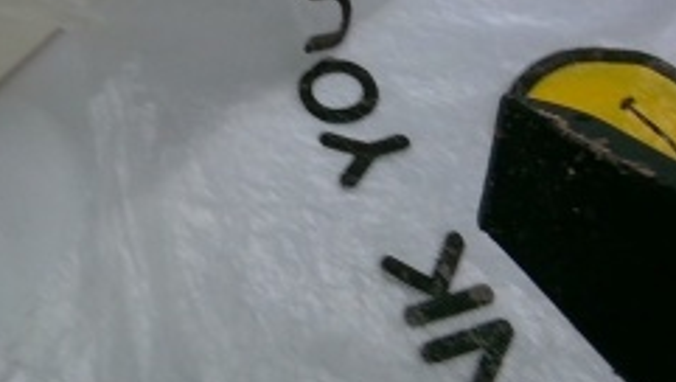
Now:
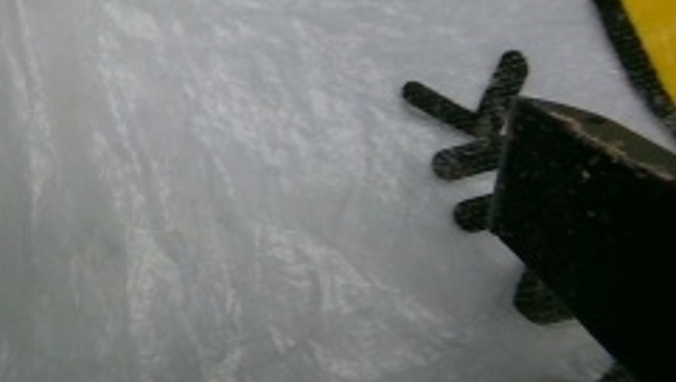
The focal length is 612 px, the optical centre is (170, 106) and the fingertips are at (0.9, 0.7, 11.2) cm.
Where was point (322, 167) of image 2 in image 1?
[330, 319]
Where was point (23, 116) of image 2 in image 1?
[134, 292]
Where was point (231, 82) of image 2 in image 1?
[265, 258]
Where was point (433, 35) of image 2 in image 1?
[399, 220]
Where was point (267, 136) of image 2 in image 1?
[292, 297]
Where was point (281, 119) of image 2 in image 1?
[301, 284]
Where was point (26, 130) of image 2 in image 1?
[136, 302]
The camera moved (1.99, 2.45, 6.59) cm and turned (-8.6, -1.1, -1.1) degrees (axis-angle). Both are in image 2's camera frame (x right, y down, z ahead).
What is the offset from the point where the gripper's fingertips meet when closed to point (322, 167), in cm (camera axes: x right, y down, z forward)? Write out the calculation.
In image 1: (330, 319)
Lens distortion: small
Corrected for the turn = (330, 319) rotated by (8.6, 1.1, 1.1) degrees = (333, 224)
Disparity in y = 224 - 167 = 57 px
Pixels from centre = 224 - 106 = 118 px
Depth = (focal length * move down - pixels from centre * move ahead) / disparity = (612 * 2.45 - 118 * 6.59) / 57 = (1499.4 - 777.62) / 57 = 721.78 / 57 = 12.7 cm
Right of the camera = (x - centre x) * depth / focal length = (322 - 170) * 12.7 / 612 = 3.2 cm
Down from the camera = (y - centre y) * depth / focal length = (167 - 106) * 12.7 / 612 = 1.3 cm
From the fingertips = (right, down, depth) - fingertips = (3.2, 1.3, 12.7) - (0.9, 0.7, 11.2) = (2.3, 0.6, 1.5) cm
Would closing now pinch that exact spot? maybe
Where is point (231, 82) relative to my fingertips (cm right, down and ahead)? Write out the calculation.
In image 1: (265, 258)
Lens distortion: small
Corrected for the turn = (265, 258) rotated by (8.6, 1.1, 1.1) degrees = (273, 165)
Disparity in y = 165 - 82 = 83 px
Pixels from centre = 165 - 106 = 59 px
Depth = (focal length * move down - pixels from centre * move ahead) / disparity = (612 * 2.45 - 59 * 6.59) / 83 = (1499.4 - 388.81) / 83 = 1110.59 / 83 = 13.4 cm
Right of the camera = (x - centre x) * depth / focal length = (231 - 170) * 13.4 / 612 = 1.3 cm
Down from the camera = (y - centre y) * depth / focal length = (82 - 106) * 13.4 / 612 = -0.5 cm
From the fingertips = (right, down, depth) - fingertips = (1.3, -0.5, 13.4) - (0.9, 0.7, 11.2) = (0.4, -1.2, 2.2) cm
Would closing now pinch that exact spot? no
